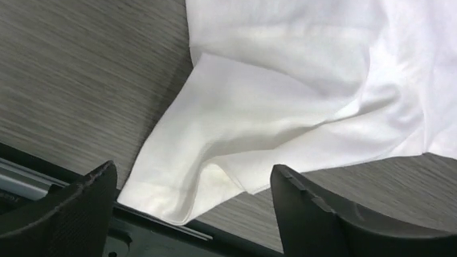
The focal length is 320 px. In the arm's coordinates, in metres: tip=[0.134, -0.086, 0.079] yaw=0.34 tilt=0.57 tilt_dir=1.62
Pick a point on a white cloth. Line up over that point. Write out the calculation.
White cloth: pixel (324, 40)
Where the gripper would land: (177, 127)
Offset right in the picture ≈ 0.101 m
Offset up in the picture ≈ 0.058 m
Picture right, in the arm's axes = (cos(yaw), sin(yaw)) = (cos(0.34), sin(0.34)) = (0.943, 0.333)
Picture up, in the arm's axes = (-sin(yaw), cos(yaw)) = (-0.333, 0.943)
Move = offset right × picture right + offset up × picture up = 0.101 × (0.943, 0.333) + 0.058 × (-0.333, 0.943) = (0.076, 0.088) m
New position = tip + move = (0.134, -0.086) + (0.076, 0.088) = (0.210, 0.002) m
Length of the move = √(0.076² + 0.088²) = 0.116 m
Already lined up (within 0.02 m)? 0.116 ≥ 0.02, so no
